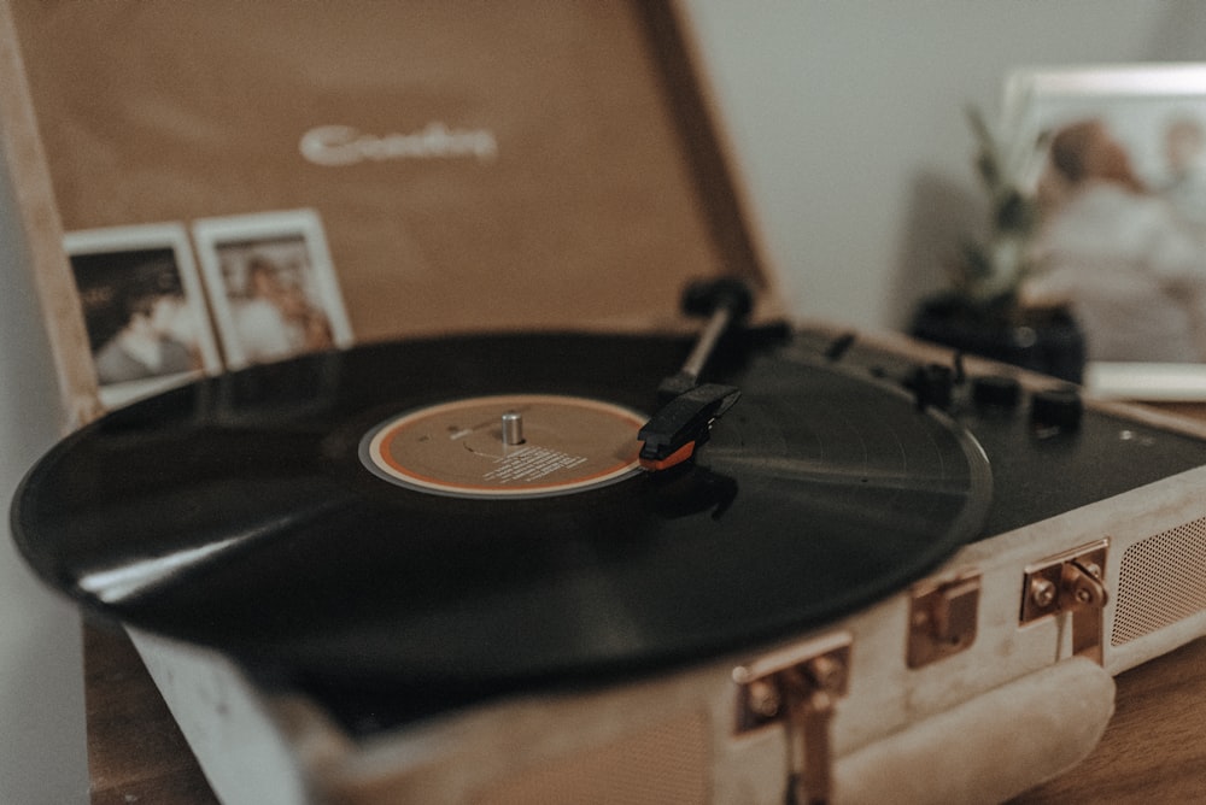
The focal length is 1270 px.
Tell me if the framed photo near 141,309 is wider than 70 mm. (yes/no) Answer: No.
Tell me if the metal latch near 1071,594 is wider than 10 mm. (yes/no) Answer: Yes.
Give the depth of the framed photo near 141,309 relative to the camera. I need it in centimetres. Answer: Around 53.0 cm.
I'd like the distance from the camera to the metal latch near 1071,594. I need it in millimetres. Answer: The depth is 378 mm.
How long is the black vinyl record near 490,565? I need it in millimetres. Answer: Best guess, 281 mm.
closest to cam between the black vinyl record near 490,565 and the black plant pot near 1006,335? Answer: The black vinyl record is nearer the lens.
